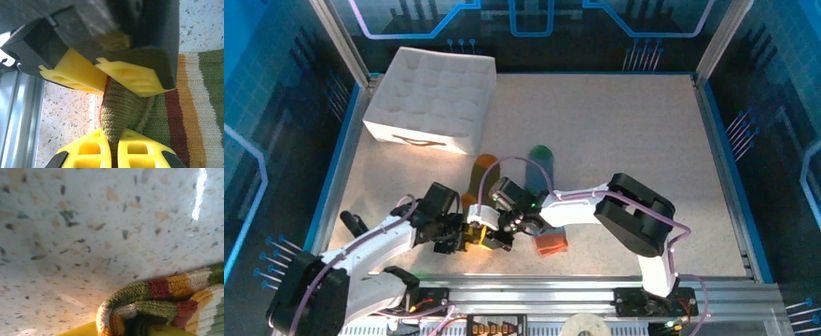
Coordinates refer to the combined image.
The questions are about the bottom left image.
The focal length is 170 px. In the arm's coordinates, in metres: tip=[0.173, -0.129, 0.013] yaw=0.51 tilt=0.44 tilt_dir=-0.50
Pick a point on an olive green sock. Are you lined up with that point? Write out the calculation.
Olive green sock: pixel (172, 291)
Going straight down, the gripper lands at: (123, 317)
Offset right in the image ≈ 0.022 m
Offset up in the image ≈ 0.027 m
Image right, in the arm's axes = (cos(yaw), sin(yaw)) = (cos(0.51), sin(0.51)) = (0.873, 0.488)
Image up, in the arm's axes = (-sin(yaw), cos(yaw)) = (-0.488, 0.873)
Move = offset right × image right + offset up × image up = 0.022 × (0.873, 0.488) + 0.027 × (-0.488, 0.873) = (0.006, 0.034) m
New position = tip + move = (0.173, -0.129) + (0.006, 0.034) = (0.179, -0.095) m
Length of the move = √(0.006² + 0.034²) = 0.035 m
Lined up (within 0.02 m)? 0.035 ≥ 0.02, so no
